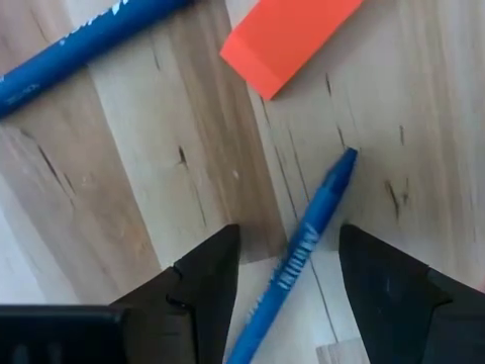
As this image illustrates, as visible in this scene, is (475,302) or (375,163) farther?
(375,163)

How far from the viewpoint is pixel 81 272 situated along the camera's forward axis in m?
0.11

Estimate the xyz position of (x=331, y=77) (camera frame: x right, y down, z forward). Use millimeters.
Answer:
(25, -29, 90)

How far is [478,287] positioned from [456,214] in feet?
0.10

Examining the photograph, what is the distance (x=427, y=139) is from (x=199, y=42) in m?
0.07

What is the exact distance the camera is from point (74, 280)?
0.11 m

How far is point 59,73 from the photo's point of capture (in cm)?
9.2

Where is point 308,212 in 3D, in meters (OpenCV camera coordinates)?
(0.021, 0.009, 0.100)

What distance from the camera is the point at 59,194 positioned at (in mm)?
105

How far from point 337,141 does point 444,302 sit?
5.1 cm

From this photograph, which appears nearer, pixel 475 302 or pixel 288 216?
pixel 475 302

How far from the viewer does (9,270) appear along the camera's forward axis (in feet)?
0.37

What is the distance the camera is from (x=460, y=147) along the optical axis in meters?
0.09

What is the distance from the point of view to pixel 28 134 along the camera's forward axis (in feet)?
0.33

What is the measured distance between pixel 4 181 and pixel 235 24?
84mm

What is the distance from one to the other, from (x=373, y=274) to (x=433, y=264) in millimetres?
39

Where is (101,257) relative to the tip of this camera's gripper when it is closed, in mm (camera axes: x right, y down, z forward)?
(-64, 5, 2)

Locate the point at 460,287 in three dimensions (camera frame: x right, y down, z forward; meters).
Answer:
(0.045, 0.022, 0.064)

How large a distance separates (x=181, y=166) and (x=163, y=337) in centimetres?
6.1

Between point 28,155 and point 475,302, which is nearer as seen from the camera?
point 475,302

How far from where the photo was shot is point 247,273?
108 mm

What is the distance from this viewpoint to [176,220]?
0.343ft

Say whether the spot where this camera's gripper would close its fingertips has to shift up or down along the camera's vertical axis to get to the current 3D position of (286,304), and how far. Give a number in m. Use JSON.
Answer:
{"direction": "down", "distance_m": 0.022}

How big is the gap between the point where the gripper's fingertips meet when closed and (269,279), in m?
0.01

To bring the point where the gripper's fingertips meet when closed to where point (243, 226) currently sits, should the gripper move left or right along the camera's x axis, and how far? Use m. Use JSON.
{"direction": "left", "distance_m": 0.017}
